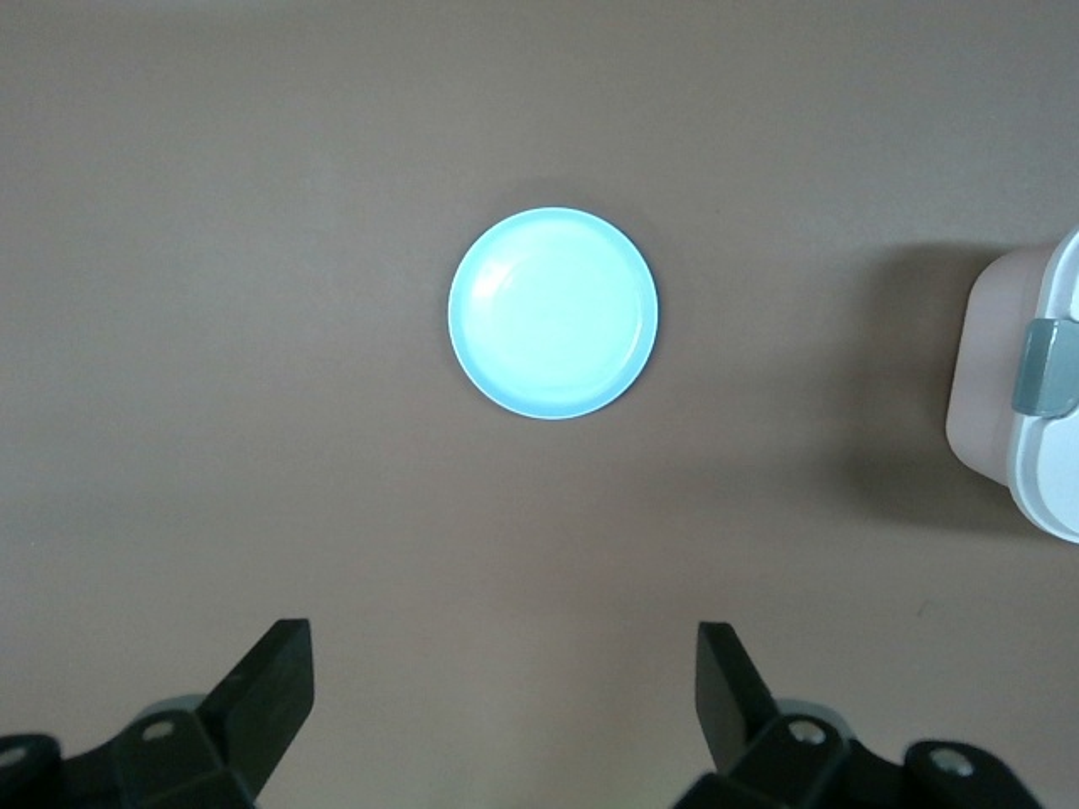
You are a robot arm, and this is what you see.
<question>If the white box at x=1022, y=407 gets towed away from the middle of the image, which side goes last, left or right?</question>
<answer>Left</answer>
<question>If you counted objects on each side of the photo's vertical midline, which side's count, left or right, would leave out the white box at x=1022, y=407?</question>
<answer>Left</answer>
